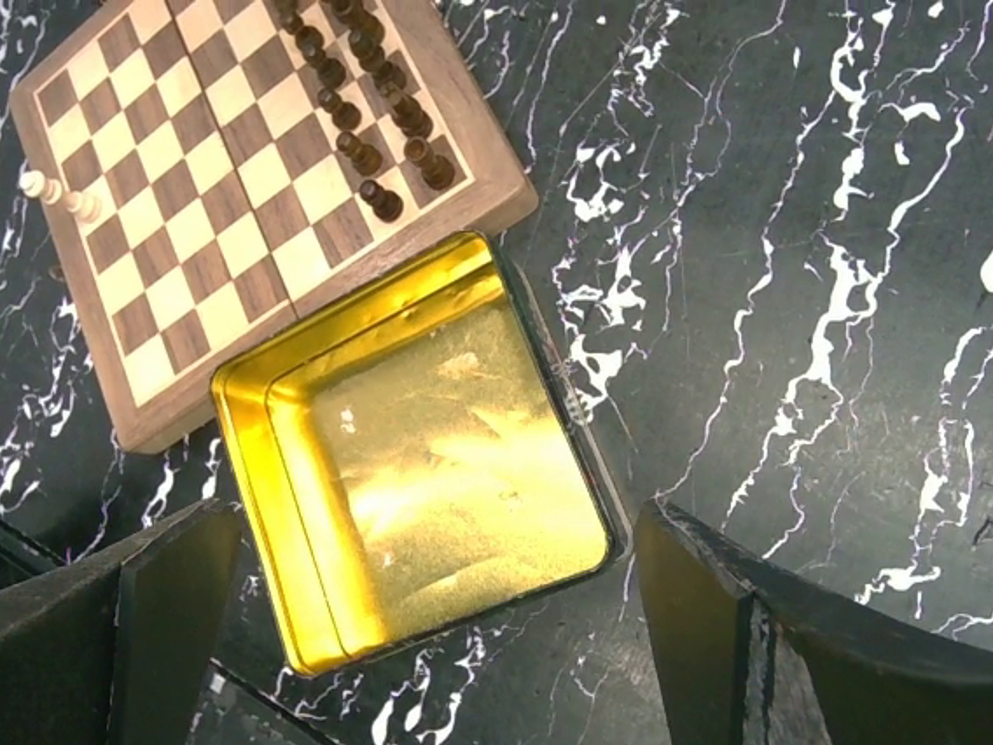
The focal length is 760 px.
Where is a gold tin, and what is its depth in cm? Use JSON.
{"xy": [420, 499], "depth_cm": 40.7}
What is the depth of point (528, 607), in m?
0.381
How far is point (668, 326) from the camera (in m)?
0.369
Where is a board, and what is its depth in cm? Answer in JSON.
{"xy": [172, 123], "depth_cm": 46.8}
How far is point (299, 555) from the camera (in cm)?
41.0
